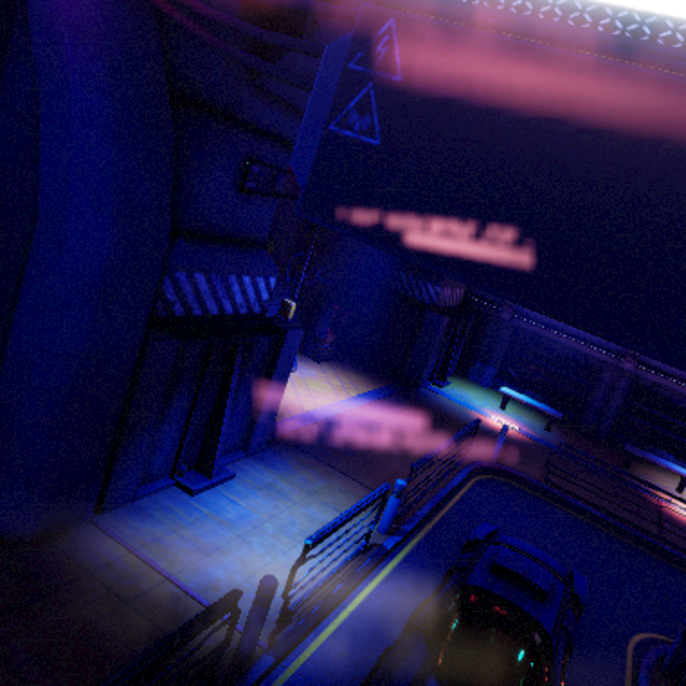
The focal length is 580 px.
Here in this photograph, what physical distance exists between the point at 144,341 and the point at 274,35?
16.1ft

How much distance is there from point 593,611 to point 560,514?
3916mm

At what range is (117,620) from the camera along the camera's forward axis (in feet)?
24.6

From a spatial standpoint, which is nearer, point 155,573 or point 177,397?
point 155,573

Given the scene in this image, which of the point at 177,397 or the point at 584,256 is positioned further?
the point at 177,397

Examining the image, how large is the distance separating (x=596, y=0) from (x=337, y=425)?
45.6 feet

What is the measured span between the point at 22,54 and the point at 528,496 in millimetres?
13978

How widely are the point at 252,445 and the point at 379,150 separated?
10808 mm

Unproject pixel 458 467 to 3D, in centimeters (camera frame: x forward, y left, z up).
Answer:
(1496, -309, -322)

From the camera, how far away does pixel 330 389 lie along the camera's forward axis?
17.5 metres

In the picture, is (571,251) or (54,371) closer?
(571,251)

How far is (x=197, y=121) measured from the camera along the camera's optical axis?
908cm

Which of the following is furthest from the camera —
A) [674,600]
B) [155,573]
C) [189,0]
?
[674,600]

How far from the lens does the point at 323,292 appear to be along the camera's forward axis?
65.6ft

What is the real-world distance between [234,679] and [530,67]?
7458 mm

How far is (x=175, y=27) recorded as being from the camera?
8641mm

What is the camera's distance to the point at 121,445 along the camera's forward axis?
898 cm

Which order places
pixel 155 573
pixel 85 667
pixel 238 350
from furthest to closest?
pixel 238 350, pixel 155 573, pixel 85 667

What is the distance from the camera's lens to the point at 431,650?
6.84m

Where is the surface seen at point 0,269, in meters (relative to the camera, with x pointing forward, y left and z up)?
(8.25, 4.46, 1.01)

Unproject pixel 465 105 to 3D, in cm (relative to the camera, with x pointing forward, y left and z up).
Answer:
(177, -40, 76)

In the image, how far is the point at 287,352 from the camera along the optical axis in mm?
11798

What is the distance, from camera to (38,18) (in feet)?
23.4
